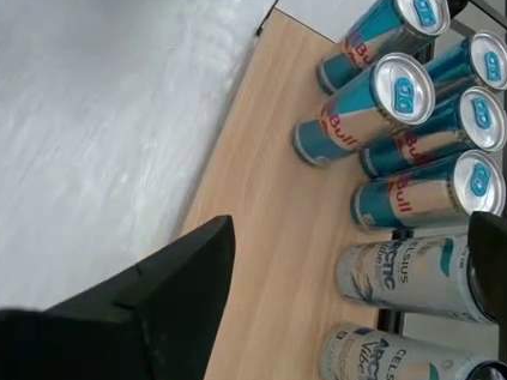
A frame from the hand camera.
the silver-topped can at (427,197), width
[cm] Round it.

5

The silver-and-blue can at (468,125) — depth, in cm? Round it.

29

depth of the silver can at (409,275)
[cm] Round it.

27

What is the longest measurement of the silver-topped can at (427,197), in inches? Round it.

5

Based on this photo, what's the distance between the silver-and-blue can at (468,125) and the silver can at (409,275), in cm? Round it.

12

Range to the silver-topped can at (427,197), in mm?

292

